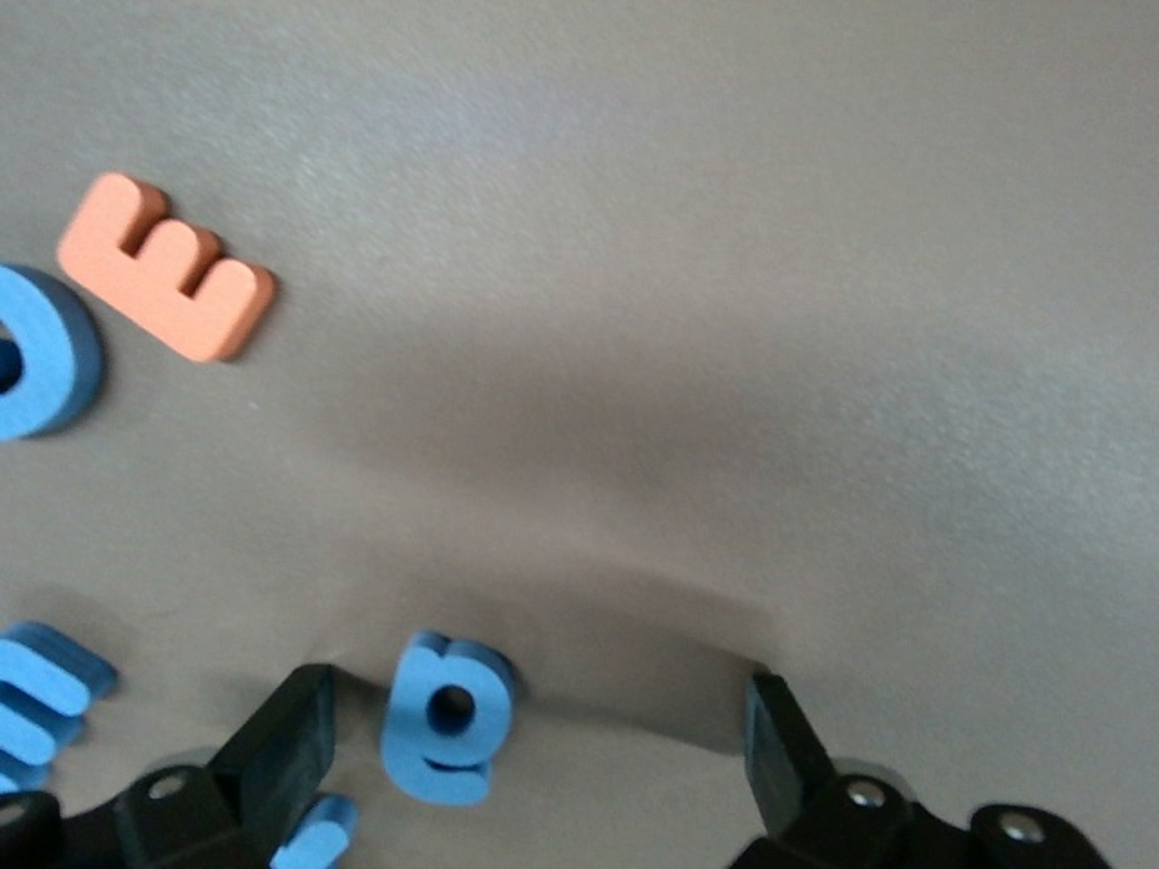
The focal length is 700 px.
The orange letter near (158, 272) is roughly 2 cm across.
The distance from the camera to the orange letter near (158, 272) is 12 cm.
